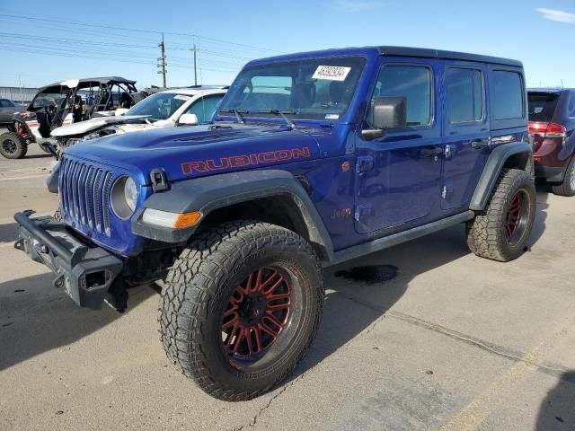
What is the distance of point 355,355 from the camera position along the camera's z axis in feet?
10.0

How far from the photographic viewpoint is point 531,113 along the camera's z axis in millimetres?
7848

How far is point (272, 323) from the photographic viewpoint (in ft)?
9.07

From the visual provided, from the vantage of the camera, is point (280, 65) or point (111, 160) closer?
point (111, 160)

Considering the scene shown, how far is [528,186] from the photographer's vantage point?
15.9 ft

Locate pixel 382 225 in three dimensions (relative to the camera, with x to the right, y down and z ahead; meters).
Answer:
(0.69, 0.08, 3.45)

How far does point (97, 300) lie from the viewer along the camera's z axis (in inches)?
92.5

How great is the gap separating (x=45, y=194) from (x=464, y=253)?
21.8 ft

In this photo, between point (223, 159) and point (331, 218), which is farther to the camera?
point (331, 218)

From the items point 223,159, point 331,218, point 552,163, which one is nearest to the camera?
point 223,159

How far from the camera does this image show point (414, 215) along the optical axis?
3.74 metres

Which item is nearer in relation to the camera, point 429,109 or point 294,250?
point 294,250

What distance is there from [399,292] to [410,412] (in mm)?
1655

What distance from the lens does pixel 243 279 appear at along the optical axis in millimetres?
2438

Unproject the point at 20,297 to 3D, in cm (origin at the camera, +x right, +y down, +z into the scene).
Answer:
(-216, 67, 382)

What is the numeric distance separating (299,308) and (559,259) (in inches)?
140

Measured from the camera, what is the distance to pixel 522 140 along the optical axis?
4.95m

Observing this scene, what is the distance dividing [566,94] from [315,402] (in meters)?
7.36

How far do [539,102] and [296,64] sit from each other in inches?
231

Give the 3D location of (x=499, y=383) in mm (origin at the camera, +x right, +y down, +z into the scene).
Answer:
(1234, 979, 2746)

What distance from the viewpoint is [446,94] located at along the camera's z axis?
3889 millimetres

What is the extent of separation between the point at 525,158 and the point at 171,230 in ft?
13.7

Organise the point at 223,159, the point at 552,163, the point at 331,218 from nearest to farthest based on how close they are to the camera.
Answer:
the point at 223,159 → the point at 331,218 → the point at 552,163
